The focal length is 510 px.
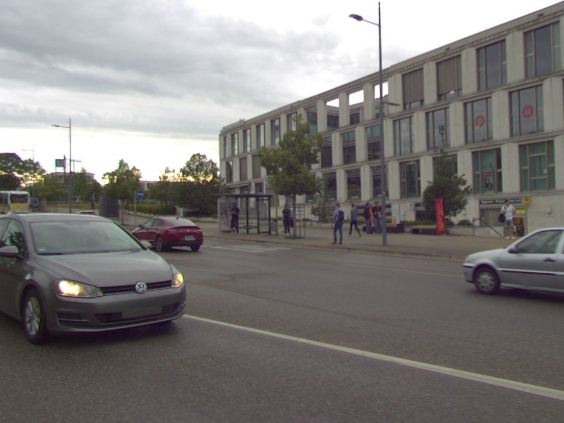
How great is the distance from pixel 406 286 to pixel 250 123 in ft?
207

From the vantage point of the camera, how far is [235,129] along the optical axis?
77020mm

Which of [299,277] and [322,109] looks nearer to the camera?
[299,277]

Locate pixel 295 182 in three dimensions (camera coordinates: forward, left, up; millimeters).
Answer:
(26213, -744, 1457)

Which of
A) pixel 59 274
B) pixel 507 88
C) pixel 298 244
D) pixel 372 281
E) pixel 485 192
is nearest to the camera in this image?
pixel 59 274

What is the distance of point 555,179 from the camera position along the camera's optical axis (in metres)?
33.0

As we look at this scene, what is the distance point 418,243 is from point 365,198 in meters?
27.3

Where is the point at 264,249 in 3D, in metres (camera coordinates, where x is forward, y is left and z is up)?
(25.11, 0.79, -1.78)

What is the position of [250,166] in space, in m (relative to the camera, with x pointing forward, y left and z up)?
(72.79, 4.36, 6.25)

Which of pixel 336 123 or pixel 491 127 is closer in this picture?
pixel 491 127

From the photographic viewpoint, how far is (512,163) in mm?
35879

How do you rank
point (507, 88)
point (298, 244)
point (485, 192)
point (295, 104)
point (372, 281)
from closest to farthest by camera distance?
1. point (372, 281)
2. point (298, 244)
3. point (507, 88)
4. point (485, 192)
5. point (295, 104)

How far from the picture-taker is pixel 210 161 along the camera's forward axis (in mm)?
55582

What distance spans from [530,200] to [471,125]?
7.98 meters

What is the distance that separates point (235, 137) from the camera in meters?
79.6

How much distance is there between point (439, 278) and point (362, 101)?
39.6 meters

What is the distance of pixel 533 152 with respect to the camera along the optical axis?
35.0m

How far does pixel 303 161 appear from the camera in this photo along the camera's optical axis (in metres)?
27.2

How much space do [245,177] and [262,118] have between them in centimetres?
954

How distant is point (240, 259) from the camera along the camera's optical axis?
19.7m

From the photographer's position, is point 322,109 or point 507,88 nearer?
point 507,88

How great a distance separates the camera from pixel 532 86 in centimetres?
3440

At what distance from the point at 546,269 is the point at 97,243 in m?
7.75
